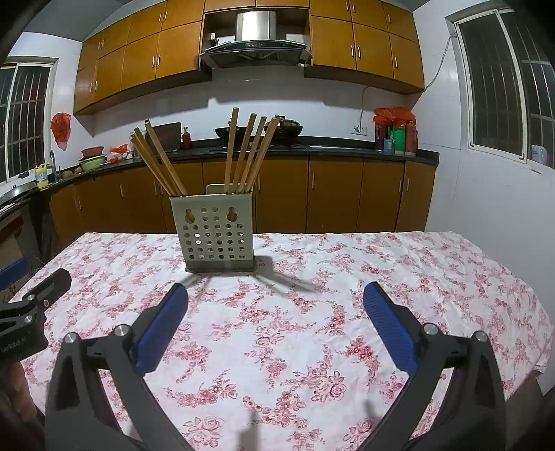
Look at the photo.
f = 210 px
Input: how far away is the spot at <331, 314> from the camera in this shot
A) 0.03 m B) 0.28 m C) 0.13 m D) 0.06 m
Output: B
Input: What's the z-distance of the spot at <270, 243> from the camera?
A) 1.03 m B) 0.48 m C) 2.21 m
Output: B
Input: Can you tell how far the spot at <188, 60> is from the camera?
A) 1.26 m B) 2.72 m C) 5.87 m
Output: A
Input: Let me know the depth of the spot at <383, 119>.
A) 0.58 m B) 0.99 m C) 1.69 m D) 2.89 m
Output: C
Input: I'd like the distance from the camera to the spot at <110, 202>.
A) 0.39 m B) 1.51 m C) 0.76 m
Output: B
